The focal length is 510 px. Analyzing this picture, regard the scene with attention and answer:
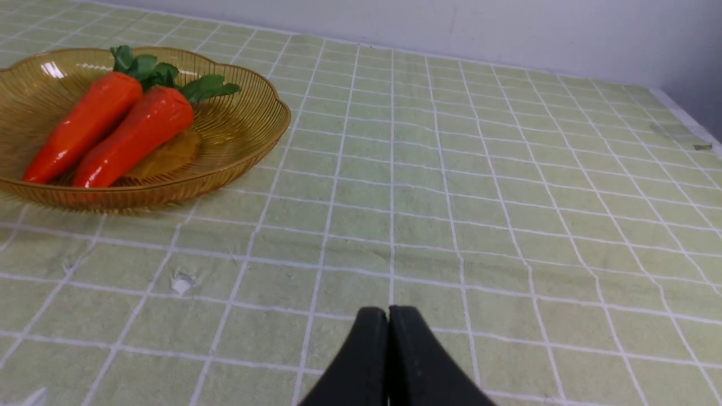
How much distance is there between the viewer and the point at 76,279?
0.986 feet

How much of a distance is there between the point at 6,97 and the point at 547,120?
537 mm

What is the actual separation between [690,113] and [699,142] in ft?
0.696

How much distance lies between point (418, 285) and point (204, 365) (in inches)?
5.55

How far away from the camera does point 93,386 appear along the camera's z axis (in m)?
0.247

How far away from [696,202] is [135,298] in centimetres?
48.9

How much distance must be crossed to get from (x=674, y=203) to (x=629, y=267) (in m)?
0.138

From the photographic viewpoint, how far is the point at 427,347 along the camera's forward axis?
94mm

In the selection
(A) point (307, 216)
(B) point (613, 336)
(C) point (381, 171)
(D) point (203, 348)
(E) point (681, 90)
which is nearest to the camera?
(D) point (203, 348)

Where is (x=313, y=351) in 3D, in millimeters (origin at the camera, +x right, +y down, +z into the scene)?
(-32, 77, 281)

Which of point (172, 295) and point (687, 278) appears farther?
point (687, 278)

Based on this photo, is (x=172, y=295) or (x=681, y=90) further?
(x=681, y=90)

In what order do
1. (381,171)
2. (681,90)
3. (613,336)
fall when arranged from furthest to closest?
(681,90)
(381,171)
(613,336)

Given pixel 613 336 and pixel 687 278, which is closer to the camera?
pixel 613 336

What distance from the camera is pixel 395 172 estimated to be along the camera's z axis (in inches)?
17.90

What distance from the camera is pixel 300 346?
0.928 feet

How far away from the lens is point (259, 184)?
40.8 cm

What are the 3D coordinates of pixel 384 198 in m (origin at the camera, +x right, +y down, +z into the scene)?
(0.011, -0.012, 0.417)

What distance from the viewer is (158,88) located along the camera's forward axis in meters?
0.425

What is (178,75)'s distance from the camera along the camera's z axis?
1.584 ft

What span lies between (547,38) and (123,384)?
0.694m

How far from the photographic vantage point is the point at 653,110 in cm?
68.3

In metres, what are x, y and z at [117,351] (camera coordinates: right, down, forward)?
(-0.131, 0.072, 0.265)
